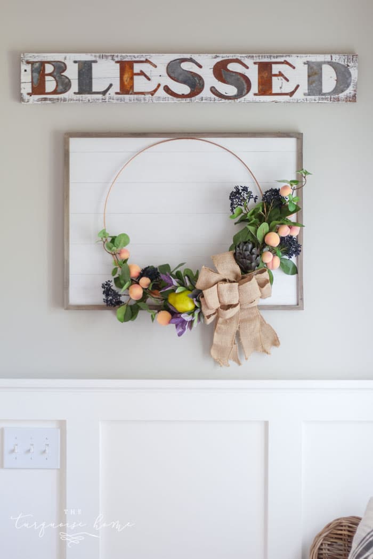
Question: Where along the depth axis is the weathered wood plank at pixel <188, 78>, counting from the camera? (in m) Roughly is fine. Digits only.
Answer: 1.87

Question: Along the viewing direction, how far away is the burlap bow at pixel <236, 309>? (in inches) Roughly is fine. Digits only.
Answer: 71

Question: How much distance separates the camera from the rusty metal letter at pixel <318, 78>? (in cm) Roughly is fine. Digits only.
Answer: 187

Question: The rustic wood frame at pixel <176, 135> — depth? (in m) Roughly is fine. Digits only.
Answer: 1.87

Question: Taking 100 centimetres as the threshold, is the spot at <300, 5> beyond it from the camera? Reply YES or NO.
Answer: YES

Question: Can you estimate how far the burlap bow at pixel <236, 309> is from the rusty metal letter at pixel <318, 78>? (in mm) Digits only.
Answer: 695

